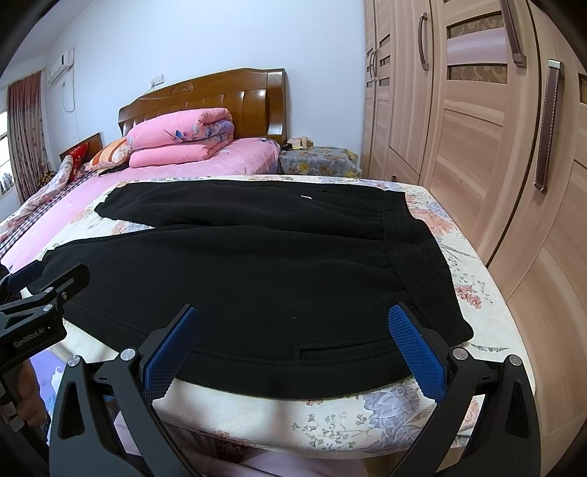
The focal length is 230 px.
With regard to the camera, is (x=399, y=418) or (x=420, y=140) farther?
(x=420, y=140)

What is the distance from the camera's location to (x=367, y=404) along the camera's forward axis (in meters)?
0.160

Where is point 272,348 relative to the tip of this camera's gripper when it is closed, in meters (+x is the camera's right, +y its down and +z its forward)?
(-0.024, 0.066, 0.074)

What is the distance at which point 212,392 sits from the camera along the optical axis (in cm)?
16.7

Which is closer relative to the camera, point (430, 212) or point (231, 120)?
point (430, 212)

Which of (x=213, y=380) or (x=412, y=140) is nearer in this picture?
(x=213, y=380)

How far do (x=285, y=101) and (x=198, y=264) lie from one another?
5.566 feet

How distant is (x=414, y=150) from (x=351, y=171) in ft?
2.764

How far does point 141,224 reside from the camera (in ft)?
1.311

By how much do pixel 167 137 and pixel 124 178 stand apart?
0.379m

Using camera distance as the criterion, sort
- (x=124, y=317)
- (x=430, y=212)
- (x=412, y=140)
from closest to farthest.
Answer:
1. (x=124, y=317)
2. (x=430, y=212)
3. (x=412, y=140)

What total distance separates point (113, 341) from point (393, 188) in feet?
2.147

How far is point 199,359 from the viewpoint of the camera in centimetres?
19.1

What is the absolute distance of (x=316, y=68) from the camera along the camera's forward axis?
1358mm

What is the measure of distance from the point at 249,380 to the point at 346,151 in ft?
5.953

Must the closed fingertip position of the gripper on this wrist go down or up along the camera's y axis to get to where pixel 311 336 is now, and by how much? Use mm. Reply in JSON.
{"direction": "down", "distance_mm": 56}

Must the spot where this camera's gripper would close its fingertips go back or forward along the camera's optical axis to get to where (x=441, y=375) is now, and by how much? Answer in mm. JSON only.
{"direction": "back", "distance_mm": 72}

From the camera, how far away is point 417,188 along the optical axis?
1.824 feet

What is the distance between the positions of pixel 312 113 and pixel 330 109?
0.145 m

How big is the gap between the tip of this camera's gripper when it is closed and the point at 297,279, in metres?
0.142

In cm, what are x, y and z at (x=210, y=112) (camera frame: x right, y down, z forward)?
(-52.6, -79.8, 114.7)

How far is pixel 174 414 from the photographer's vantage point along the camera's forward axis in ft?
0.463

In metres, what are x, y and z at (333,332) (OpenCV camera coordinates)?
(0.038, 0.090, 0.214)

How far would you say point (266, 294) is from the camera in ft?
0.835

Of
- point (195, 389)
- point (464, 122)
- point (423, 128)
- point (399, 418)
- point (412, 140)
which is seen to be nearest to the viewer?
point (399, 418)

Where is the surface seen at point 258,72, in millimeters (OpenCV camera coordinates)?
(-292, -1319, 1365)

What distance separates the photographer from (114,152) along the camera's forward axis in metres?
1.205
